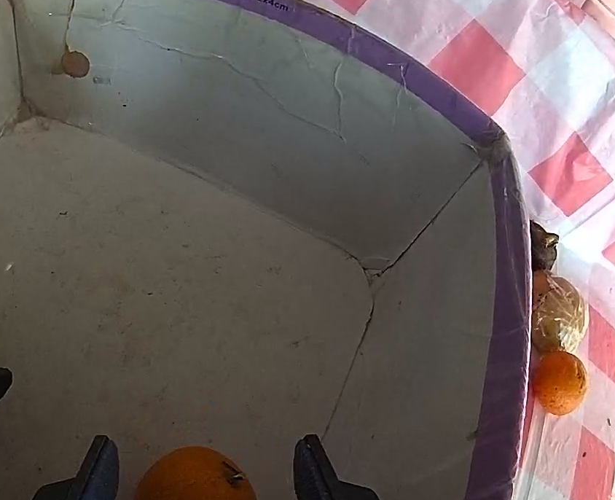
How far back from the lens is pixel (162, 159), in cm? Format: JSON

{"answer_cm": 24.5}

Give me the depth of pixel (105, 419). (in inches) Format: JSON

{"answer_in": 6.5}

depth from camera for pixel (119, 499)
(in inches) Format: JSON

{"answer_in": 5.9}

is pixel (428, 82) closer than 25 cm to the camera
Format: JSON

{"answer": true}

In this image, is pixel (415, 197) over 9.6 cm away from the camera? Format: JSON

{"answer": true}

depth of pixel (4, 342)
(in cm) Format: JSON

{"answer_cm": 16.7}

